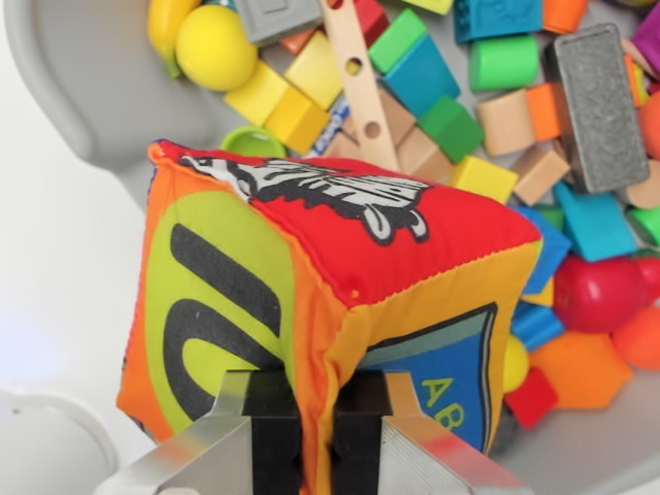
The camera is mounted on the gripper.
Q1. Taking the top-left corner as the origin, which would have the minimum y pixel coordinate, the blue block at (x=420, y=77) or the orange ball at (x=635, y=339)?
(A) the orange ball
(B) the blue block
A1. (B) the blue block

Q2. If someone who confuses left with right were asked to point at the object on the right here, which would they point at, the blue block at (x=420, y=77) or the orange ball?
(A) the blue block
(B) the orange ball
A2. (A) the blue block

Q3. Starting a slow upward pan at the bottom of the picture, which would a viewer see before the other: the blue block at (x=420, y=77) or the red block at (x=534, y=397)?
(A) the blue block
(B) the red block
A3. (B) the red block

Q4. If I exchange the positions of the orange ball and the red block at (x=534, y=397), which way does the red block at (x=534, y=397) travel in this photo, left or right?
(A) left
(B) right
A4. (B) right

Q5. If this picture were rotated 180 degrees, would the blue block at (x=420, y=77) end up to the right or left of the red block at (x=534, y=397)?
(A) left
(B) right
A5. (B) right

